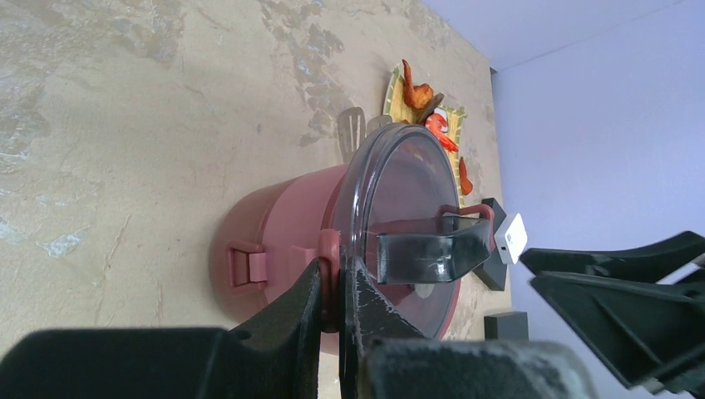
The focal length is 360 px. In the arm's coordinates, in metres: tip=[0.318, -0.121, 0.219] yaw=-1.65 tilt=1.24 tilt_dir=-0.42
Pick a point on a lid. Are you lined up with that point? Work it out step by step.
Lid: pixel (397, 187)
Spot straight below the gripper: (165, 277)
Error right in the picture: about 0.049 m
Error up in the picture: about 0.044 m
Picture right, in the arm's axes = (cos(yaw), sin(yaw)) = (cos(-1.65), sin(-1.65)) = (-0.079, -0.997)
Picture up, in the arm's axes = (-sin(yaw), cos(yaw)) = (0.997, -0.079)
Move = error right * picture right + error up * picture up = 0.049 * (-0.079, -0.997) + 0.044 * (0.997, -0.079) = (0.040, -0.052) m
Goal = tip + move = (0.318, -0.121) + (0.040, -0.052) = (0.358, -0.173) m
Distance to move = sqrt(0.040^2 + (-0.052)^2) = 0.066 m
Lined up (within 0.02 m)? 0.066 >= 0.02, so no
